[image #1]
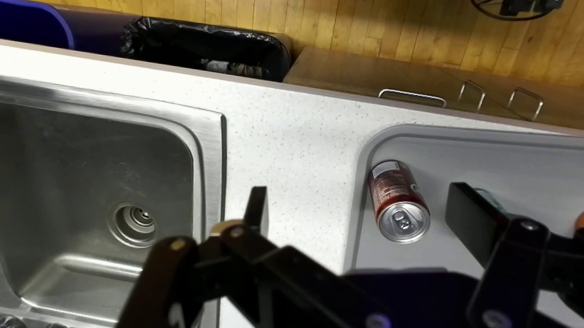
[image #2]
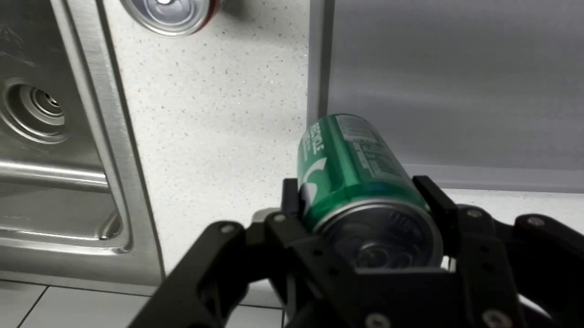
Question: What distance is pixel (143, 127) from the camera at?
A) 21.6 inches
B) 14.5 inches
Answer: B) 14.5 inches

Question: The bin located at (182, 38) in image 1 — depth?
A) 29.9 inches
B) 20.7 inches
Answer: A) 29.9 inches

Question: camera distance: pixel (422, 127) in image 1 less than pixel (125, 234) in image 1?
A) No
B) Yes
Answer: B) Yes

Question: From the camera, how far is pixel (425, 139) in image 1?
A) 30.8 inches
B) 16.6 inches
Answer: B) 16.6 inches

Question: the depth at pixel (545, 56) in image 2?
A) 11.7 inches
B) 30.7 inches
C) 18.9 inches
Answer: A) 11.7 inches

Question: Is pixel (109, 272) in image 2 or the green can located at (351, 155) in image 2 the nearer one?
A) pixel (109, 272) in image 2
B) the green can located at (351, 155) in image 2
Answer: B) the green can located at (351, 155) in image 2

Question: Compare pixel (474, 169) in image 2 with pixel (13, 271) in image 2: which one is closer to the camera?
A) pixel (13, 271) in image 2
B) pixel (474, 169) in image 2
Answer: B) pixel (474, 169) in image 2

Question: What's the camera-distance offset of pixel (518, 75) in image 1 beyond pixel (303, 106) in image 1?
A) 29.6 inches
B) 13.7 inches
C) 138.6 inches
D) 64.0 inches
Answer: A) 29.6 inches

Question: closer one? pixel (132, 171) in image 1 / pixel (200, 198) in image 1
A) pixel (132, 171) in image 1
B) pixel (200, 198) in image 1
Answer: B) pixel (200, 198) in image 1

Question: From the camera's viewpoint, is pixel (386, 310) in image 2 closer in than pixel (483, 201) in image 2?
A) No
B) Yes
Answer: B) Yes

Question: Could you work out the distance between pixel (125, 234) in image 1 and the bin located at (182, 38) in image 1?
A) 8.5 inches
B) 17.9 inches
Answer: B) 17.9 inches

